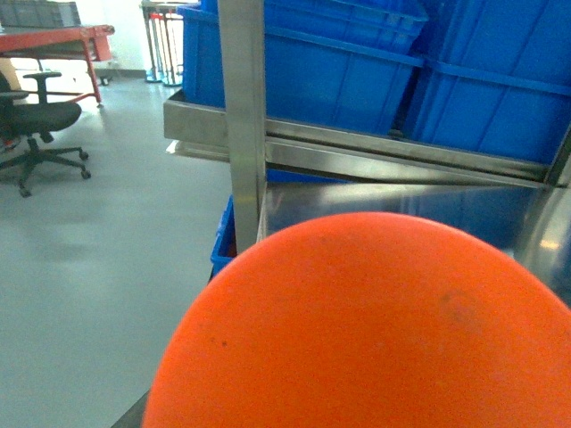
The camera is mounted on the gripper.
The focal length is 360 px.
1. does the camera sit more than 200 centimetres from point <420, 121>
nope
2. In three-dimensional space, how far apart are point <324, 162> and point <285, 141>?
around 8.3 centimetres
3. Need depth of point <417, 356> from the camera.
around 6.4 centimetres
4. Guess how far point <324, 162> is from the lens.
around 68.5 centimetres
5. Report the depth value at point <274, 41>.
around 68.4 centimetres
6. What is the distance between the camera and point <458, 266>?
around 7.2 centimetres
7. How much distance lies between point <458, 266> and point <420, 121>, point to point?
around 72.8 centimetres
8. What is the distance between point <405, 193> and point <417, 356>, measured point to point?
around 62.9 centimetres
